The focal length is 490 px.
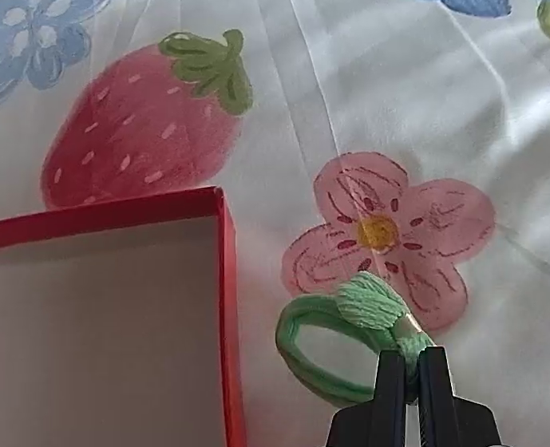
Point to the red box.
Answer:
(231, 323)

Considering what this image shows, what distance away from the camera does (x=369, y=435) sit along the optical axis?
0.087 metres

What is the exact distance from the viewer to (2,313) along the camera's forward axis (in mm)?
189

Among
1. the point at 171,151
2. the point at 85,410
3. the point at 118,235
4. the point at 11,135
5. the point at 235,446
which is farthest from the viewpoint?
the point at 11,135

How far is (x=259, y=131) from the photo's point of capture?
0.217 m

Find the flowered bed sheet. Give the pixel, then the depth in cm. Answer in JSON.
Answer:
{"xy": [483, 138], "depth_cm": 20.3}

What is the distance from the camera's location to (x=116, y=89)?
0.809ft

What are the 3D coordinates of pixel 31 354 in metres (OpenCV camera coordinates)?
(-0.102, 0.050, 0.178)

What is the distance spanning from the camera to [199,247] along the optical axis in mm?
185

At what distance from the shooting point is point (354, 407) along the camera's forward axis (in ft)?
0.325

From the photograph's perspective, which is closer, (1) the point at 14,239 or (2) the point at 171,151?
(1) the point at 14,239

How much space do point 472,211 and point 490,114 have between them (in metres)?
0.055

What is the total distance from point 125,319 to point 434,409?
12.5 cm

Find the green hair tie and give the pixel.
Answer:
(350, 339)

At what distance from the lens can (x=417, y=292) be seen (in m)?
0.174

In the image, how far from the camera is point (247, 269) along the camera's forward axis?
188 mm

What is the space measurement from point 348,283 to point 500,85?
0.480 feet

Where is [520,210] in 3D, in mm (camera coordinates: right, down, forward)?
(100, -6, 184)

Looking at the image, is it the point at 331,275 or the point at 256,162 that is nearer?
the point at 331,275

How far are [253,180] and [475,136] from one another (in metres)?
0.099
